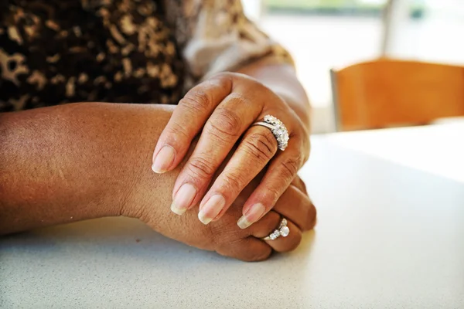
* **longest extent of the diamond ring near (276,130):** 2.2 cm
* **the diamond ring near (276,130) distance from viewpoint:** 39.5 cm
